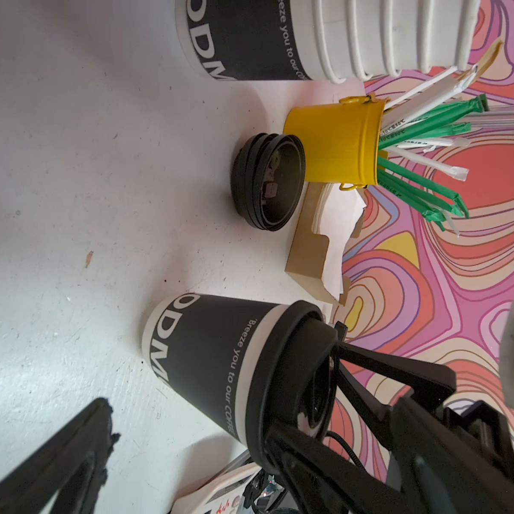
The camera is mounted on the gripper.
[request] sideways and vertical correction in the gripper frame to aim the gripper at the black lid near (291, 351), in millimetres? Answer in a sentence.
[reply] To line the gripper up with the black lid near (291, 351) in its own frame, it should move 22 mm right and 27 mm down.
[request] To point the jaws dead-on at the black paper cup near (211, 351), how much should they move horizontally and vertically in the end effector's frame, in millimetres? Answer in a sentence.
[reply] In gripper coordinates, pointing the fingers straight at the black paper cup near (211, 351) calls for a shift of 23 mm left and 37 mm down.
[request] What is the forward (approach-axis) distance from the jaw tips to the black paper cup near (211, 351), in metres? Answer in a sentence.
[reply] Moving straight along its axis, the tool tip reaches the level of the black paper cup near (211, 351) after 0.065 m.
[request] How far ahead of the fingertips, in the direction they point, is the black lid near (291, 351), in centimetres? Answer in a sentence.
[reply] To be level with the black lid near (291, 351), the gripper must still advance 5.5 cm.
